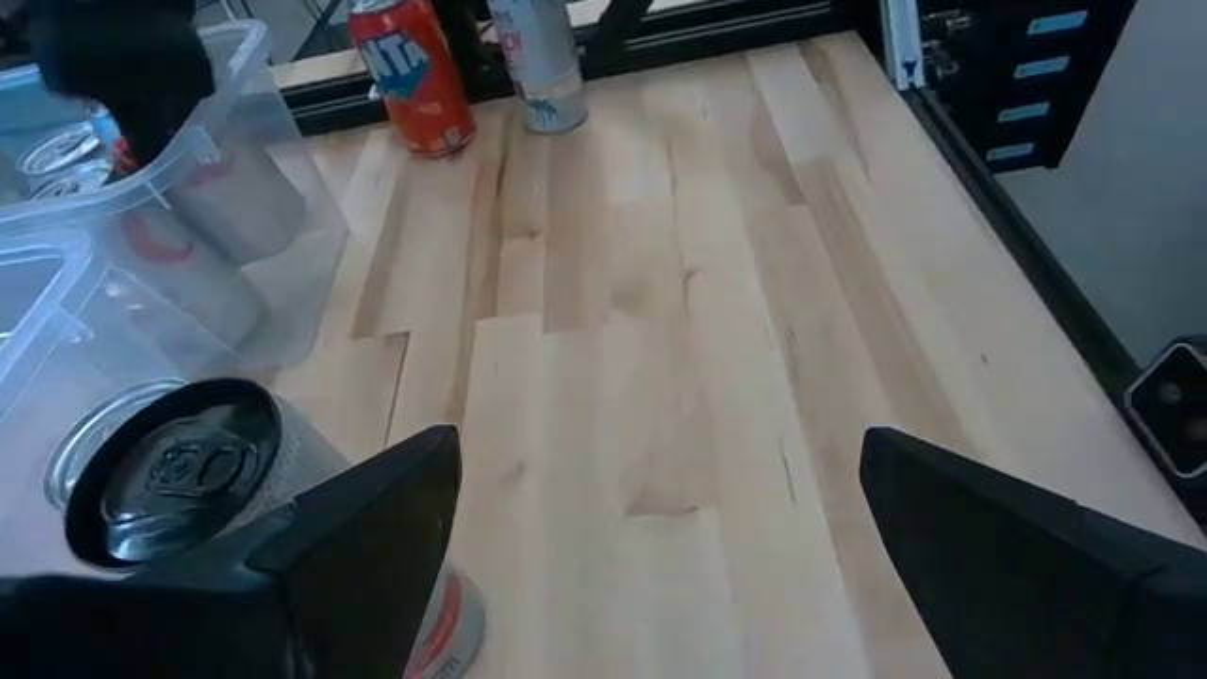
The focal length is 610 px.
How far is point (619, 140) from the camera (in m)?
0.489
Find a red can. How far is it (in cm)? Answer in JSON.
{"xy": [417, 106], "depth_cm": 48.1}
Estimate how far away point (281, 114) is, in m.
0.400
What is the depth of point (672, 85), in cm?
52.6
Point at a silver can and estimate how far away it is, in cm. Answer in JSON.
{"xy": [236, 198], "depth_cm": 36.6}
